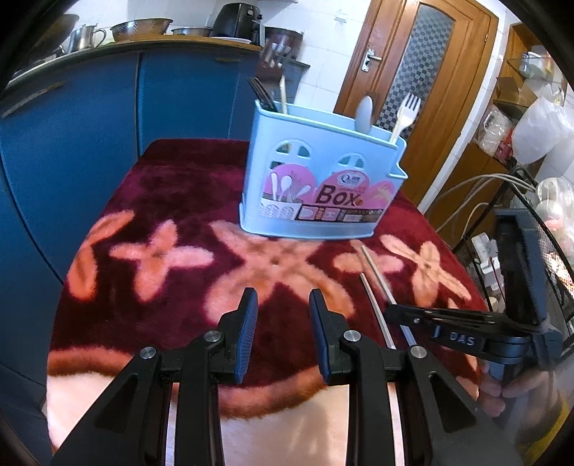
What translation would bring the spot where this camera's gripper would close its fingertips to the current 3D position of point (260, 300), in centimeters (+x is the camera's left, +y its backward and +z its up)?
(2.2, -5.6, -1.9)

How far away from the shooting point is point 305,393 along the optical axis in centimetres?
13.5

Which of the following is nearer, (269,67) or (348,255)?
(269,67)

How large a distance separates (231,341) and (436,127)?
1648 millimetres

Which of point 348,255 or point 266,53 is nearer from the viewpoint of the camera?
point 266,53

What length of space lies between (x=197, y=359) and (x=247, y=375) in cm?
9.2

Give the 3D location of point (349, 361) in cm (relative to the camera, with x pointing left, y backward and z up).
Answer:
(-2.3, -6.8, -4.4)

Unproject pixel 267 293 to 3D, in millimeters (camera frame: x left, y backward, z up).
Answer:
(17, -193, -49)

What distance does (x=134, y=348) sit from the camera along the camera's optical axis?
0.120m

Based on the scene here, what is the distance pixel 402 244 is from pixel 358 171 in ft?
0.566

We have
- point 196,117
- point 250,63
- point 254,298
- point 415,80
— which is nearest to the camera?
point 254,298

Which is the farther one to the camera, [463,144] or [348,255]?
[463,144]

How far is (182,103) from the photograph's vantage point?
0.538 m

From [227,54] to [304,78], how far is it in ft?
2.976

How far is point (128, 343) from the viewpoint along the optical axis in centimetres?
12.1

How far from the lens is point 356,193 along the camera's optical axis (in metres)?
0.231

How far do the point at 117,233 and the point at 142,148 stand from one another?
0.452m

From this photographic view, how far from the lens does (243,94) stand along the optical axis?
2.651 ft

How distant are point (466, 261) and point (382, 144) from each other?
1.587 feet

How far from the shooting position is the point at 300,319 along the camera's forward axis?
18.2 cm

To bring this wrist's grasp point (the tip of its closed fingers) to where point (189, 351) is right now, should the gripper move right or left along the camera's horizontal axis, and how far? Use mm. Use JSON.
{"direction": "left", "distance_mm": 35}

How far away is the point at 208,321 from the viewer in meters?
0.158

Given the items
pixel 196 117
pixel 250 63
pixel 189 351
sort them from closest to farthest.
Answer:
pixel 189 351
pixel 196 117
pixel 250 63

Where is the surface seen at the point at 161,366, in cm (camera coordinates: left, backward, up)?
(4.6, -6.1, -4.7)

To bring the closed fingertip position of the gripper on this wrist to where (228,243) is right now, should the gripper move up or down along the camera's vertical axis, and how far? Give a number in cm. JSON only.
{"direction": "up", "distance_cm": 2.9}

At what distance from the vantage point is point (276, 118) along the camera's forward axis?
0.541 feet

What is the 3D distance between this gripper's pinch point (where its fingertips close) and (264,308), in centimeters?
5.9
